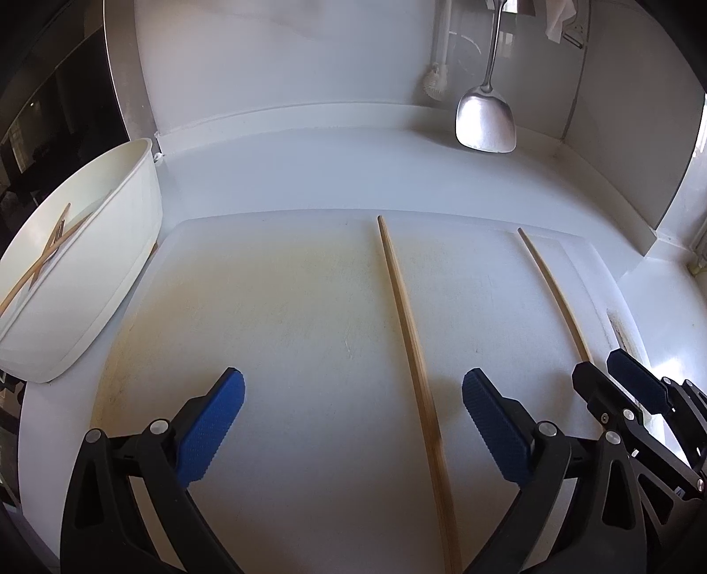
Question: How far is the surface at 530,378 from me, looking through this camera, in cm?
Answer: 11.5 cm.

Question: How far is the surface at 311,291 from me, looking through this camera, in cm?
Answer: 14.9 cm.

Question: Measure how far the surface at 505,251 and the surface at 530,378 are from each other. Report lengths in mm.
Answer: 95 mm.

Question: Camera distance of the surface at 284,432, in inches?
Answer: 4.1 in.

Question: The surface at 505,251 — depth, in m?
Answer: 0.172 m.

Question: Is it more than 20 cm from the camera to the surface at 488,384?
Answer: No.

